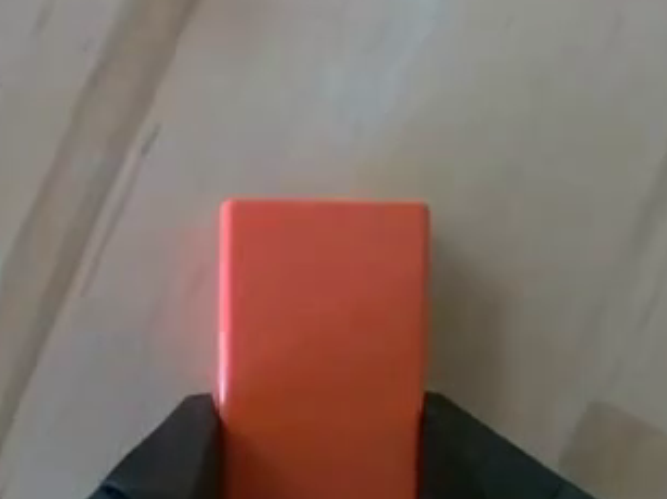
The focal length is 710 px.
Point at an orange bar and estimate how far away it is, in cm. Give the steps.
Pixel: (324, 261)
Edge pixels: (219, 412), (417, 416)
Size in pixels = √((417 − 219)² + (416 − 412)²) = 198 px
Actual size ≈ 2.6 cm
Distance = focal length × actual size / size in pixels = 710 × 2.6 / 198 = 9.3 cm
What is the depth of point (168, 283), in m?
0.102
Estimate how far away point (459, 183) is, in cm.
10.2
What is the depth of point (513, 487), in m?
0.076
